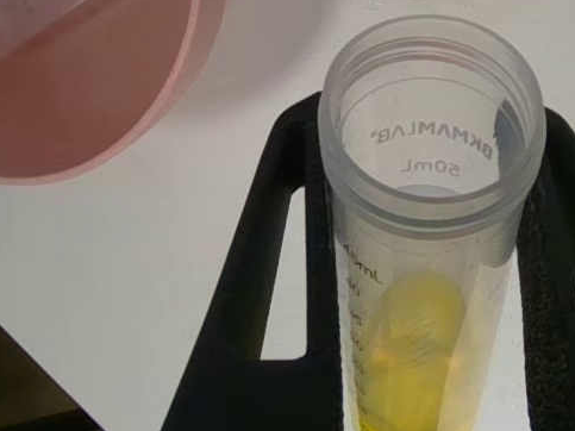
**What is the depth value of the yellow tube near (420, 239), in cm?**
From where the picture was taken, the yellow tube near (420, 239) is about 10.4 cm away.

**Tell me the distance from the viewpoint to pixel (479, 241). Measure in cm.**
In this image, the depth of pixel (479, 241) is roughly 10.5 cm.

**How far off is pixel (42, 122) from whoever took this picture, in cm?**
Pixel (42, 122) is at a depth of 30.5 cm.

**Pixel (20, 244) is how far from the camera, in cm?**
The distance between the lens and pixel (20, 244) is 39.0 cm.

**Of pixel (470, 213) and pixel (27, 294), which has the smaller depth?**
Out of pixel (470, 213) and pixel (27, 294), closest to the camera is pixel (470, 213).

**Of pixel (6, 51) and pixel (163, 216), which has the smaller depth?**
In the depth comparison of pixel (6, 51) and pixel (163, 216), the closer one is pixel (6, 51).

**How far apart are pixel (479, 241) and the yellow tube near (420, 239) in real space, point to point, in cm?**
The real-world distance between pixel (479, 241) and the yellow tube near (420, 239) is approximately 0.8 cm.

